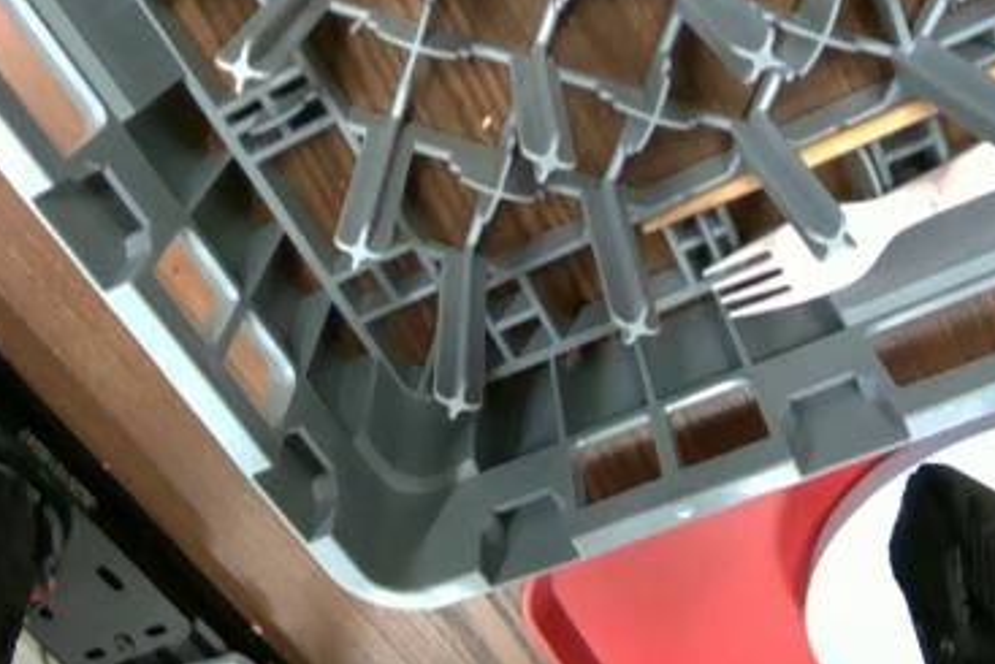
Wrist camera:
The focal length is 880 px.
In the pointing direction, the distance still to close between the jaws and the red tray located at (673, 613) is 204 mm.
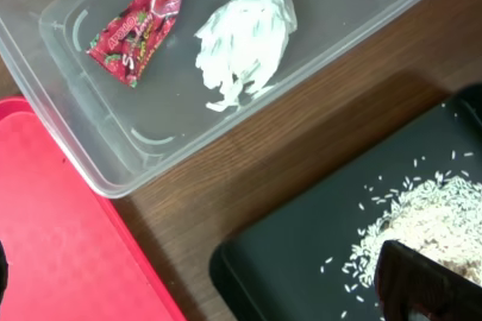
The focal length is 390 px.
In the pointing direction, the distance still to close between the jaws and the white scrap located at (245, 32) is 246 mm.
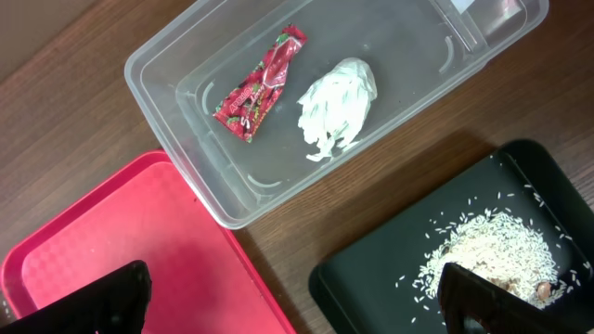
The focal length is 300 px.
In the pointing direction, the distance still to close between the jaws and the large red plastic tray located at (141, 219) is 239 mm.
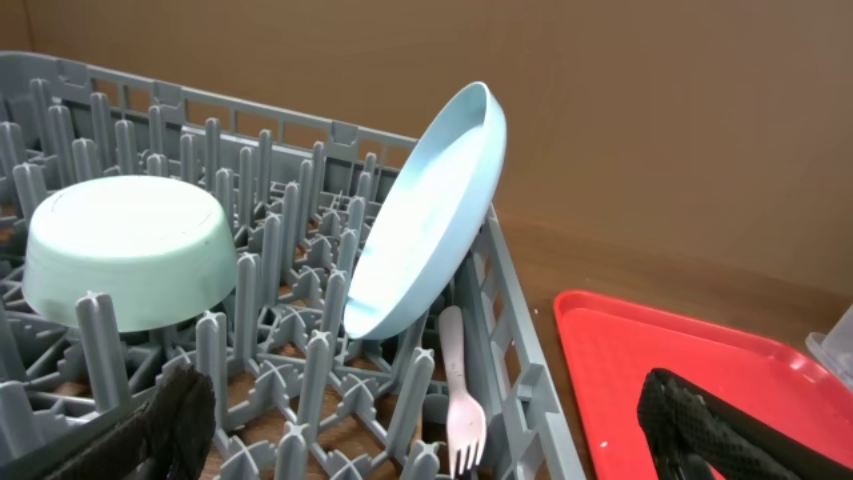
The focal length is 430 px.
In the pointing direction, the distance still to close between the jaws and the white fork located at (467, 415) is 111 mm.
